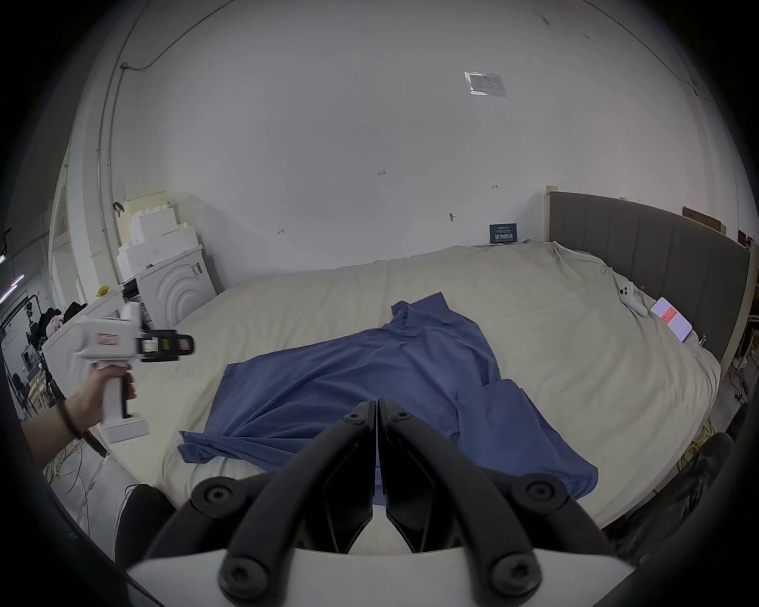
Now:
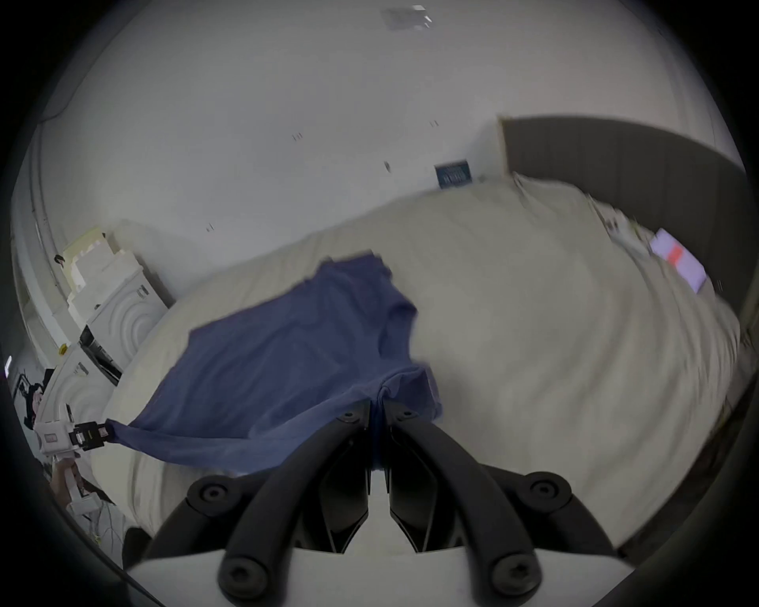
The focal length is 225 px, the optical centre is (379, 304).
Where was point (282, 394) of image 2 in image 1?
[388, 373]
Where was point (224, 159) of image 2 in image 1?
[309, 175]
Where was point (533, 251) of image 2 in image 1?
[563, 305]
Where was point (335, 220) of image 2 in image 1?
[397, 254]
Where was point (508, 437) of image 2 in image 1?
[547, 407]
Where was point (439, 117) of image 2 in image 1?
[499, 182]
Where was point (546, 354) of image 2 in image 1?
[568, 366]
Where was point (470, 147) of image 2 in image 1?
[520, 212]
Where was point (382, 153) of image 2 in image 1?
[448, 205]
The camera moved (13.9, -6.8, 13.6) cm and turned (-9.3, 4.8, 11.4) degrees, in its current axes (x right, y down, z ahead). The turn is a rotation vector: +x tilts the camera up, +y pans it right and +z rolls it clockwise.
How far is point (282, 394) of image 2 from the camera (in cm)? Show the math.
In image 1: (388, 373)
Lens distortion: too large to triangulate
Depth by eye ≈ 28.5 cm
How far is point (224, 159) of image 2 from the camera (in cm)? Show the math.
In image 1: (309, 175)
Lens distortion: too large to triangulate
Depth by eye ≈ 77.6 cm
